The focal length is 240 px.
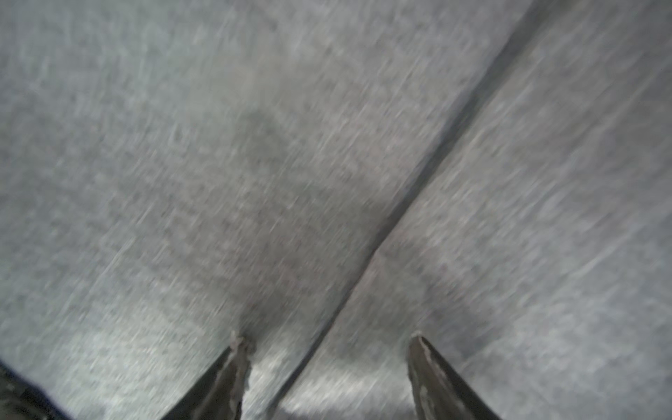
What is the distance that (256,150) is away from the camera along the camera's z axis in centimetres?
8.5

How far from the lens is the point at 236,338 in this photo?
0.298 feet

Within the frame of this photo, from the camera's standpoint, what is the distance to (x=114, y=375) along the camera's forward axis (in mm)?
93

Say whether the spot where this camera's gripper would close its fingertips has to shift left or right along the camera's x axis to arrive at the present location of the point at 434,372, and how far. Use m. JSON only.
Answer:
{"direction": "right", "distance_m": 0.033}

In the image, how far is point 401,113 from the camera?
0.08 metres

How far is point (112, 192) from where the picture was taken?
0.09 metres

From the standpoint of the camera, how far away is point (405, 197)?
0.09 metres

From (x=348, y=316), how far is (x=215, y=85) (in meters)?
0.09

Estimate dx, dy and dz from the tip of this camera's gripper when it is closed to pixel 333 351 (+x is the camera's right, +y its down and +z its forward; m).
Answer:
(0.001, 0.000, -0.005)

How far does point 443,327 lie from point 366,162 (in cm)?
6.4

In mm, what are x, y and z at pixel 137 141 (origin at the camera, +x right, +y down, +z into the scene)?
(-68, -23, 84)

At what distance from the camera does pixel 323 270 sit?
0.289 feet

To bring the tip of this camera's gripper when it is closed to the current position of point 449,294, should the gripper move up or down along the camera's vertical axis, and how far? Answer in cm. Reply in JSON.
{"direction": "up", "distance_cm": 2.2}

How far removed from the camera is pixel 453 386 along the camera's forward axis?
0.226 feet

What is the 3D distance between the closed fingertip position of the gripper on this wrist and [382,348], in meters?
0.02

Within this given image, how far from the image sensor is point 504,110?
0.08m

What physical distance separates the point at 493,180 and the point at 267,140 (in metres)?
0.08

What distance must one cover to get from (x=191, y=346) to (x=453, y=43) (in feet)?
0.46

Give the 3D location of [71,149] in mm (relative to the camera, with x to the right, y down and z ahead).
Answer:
(-92, -21, 84)

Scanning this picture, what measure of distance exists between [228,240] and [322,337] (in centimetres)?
4.9

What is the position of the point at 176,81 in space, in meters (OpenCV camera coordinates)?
(-0.053, -0.042, 0.082)

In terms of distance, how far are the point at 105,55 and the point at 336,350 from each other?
12.8 cm
